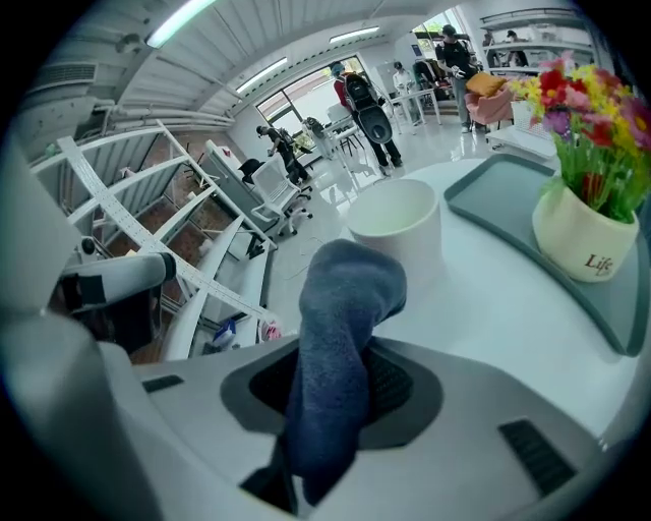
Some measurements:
- What's the camera's distance to pixel (436, 248) (m)? Digits only.
= 0.12
- Pixel (195, 229) — depth (m)? Digits only.
= 1.46
- Is pixel (428, 346) farther from the camera than pixel (361, 123), or is it the other way around?
= pixel (361, 123)
- Please tell me the depth of pixel (301, 219) as seen from the camera. (Unit: m) Digits only.
= 2.02
- Less than 1 m from the camera: is that where pixel (241, 196) is? (Y/N)
= N.
- What is the Euclidean distance between pixel (436, 248) and pixel (241, 196) (m)? Digits only.
= 2.42
- what depth is pixel (340, 207) at
(Unit: m) Digits only.
= 1.72
- Length of the straight line joining pixel (195, 229) and pixel (361, 123) (m)? Digits only.
= 2.28
